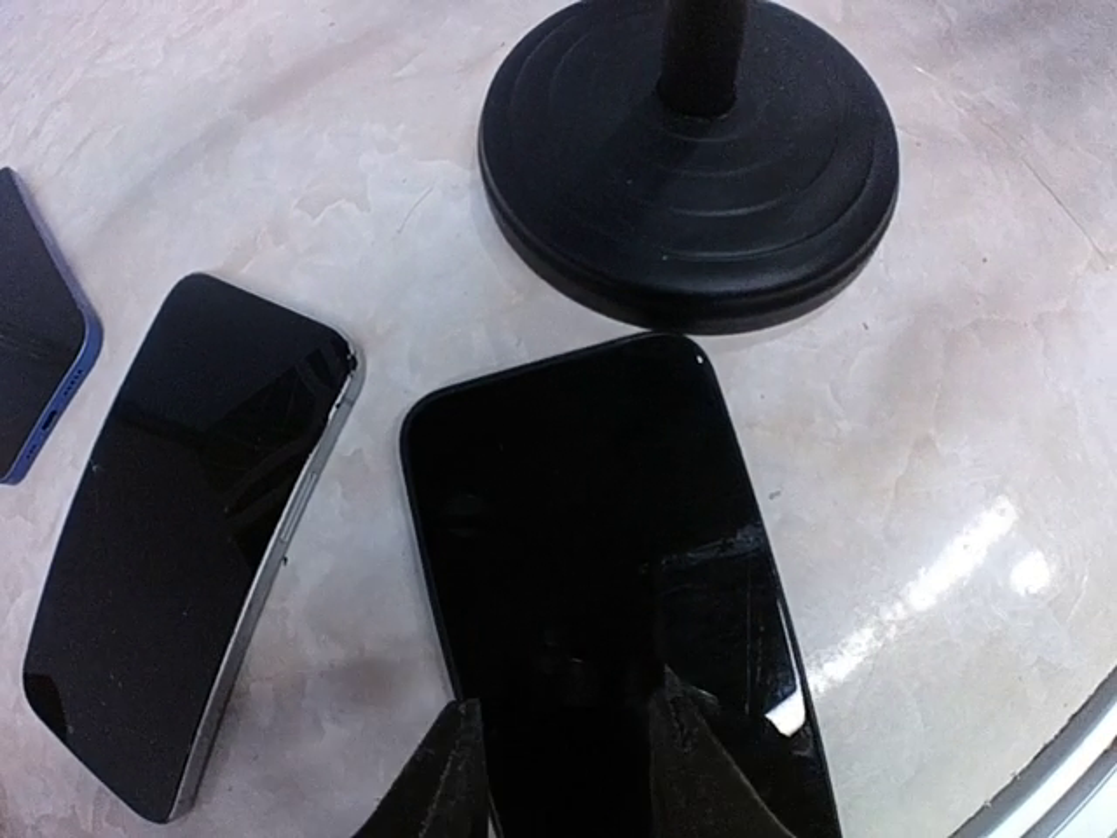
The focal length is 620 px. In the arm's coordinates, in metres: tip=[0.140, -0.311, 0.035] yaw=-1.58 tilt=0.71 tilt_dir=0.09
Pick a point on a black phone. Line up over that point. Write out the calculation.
Black phone: at (231, 409)
Spot straight below the gripper: (577, 696)
Offset right in the image ≈ -0.083 m
Offset up in the image ≈ 0.064 m
Image right, in the arm's axes = (cos(yaw), sin(yaw)) = (cos(-1.58), sin(-1.58)) = (-0.009, -1.000)
Image up, in the arm's axes = (-sin(yaw), cos(yaw)) = (1.000, -0.009)
Move = offset right × image right + offset up × image up = -0.083 × (-0.009, -1.000) + 0.064 × (1.000, -0.009) = (0.065, 0.082) m
Goal = tip + move = (0.140, -0.311) + (0.065, 0.082) = (0.205, -0.229) m
Distance to move = √(0.065² + 0.082²) = 0.105 m
Lined up before moving (within 0.02 m)? 0.105 ≥ 0.02, so no
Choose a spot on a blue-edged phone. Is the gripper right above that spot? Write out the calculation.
Blue-edged phone: at (47, 322)
Spot straight below the gripper: (577, 696)
Offset right in the image ≈ -0.176 m
Offset up in the image ≈ 0.100 m
Image right, in the arm's axes = (cos(yaw), sin(yaw)) = (cos(-1.58), sin(-1.58)) = (-0.009, -1.000)
Image up, in the arm's axes = (-sin(yaw), cos(yaw)) = (1.000, -0.009)
Move = offset right × image right + offset up × image up = -0.176 × (-0.009, -1.000) + 0.100 × (1.000, -0.009) = (0.102, 0.175) m
Goal = tip + move = (0.140, -0.311) + (0.102, 0.175) = (0.242, -0.136) m
Distance to move = √(0.102² + 0.175²) = 0.203 m
Lined up (within 0.02 m)? 0.203 ≥ 0.02, so no
